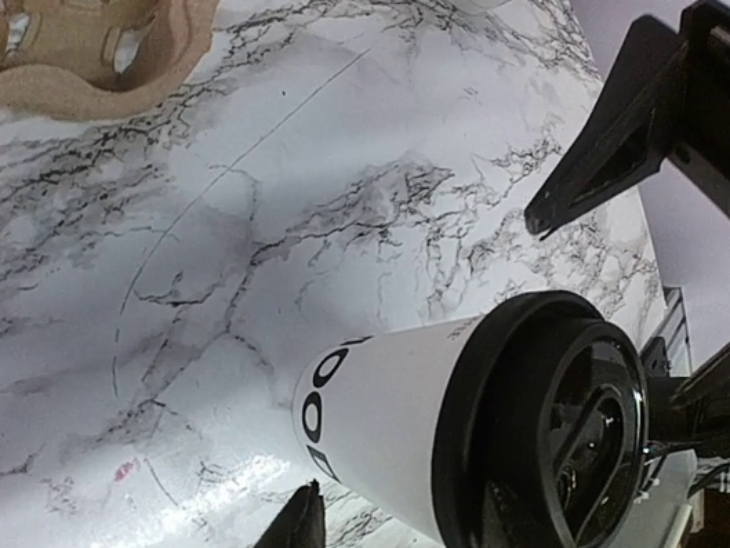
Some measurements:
Prompt: Find the distance between the surface at (519,275) and the surface at (493,432). [cm]
Response: 20.8

Prompt: Find the depth of the surface at (493,432). [cm]
Response: 9.8

Prompt: Can you see whether the surface at (573,327) or the surface at (316,122) is farther from the camera?
Response: surface at (316,122)

Prompt: nearer the camera? the surface at (519,275) or the surface at (109,260)
Response: surface at (109,260)

